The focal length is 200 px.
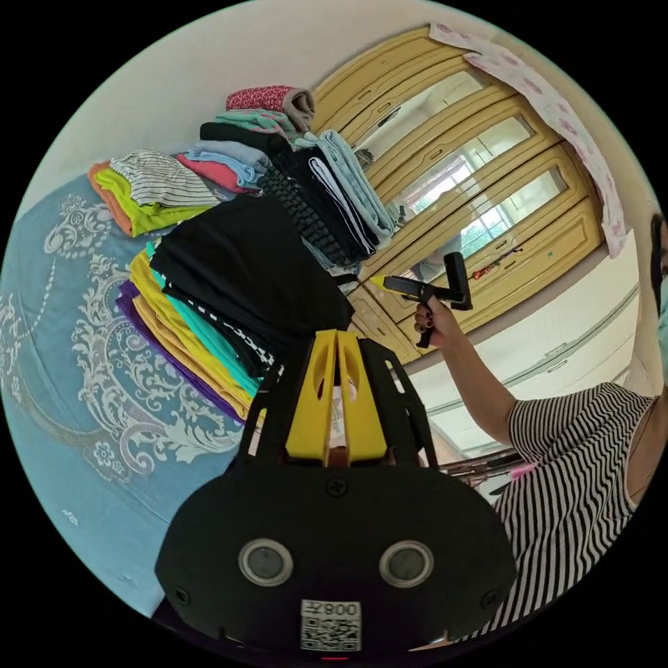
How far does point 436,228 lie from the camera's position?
870 mm

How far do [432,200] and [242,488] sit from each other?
47.00 inches

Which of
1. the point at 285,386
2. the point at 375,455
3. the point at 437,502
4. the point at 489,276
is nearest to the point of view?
the point at 437,502

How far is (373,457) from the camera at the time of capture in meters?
0.06

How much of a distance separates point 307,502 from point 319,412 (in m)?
0.04

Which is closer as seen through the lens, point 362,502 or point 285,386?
point 362,502

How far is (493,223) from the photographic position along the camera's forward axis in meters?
0.73

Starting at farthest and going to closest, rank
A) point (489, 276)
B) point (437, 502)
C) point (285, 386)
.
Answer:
point (489, 276)
point (285, 386)
point (437, 502)

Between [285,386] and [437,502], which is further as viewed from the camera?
[285,386]

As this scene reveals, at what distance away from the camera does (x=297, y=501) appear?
0.04 meters

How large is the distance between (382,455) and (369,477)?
1.4cm

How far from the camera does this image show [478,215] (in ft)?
2.42

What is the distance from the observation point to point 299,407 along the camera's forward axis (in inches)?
2.99

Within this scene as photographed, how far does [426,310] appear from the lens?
0.36 metres

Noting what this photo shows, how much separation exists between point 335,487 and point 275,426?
0.03 m

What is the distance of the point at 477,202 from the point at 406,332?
3.047ft

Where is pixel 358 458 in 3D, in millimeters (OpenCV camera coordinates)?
(8, 42, 61)

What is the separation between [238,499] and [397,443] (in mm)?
56

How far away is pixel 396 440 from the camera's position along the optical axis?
0.06m

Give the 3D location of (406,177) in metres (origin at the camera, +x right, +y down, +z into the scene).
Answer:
(0.356, -0.816, 0.748)

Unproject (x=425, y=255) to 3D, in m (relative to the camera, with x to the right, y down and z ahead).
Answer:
(0.507, -0.478, 0.985)

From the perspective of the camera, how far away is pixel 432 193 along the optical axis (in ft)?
2.52

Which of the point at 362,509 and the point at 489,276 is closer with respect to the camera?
the point at 362,509
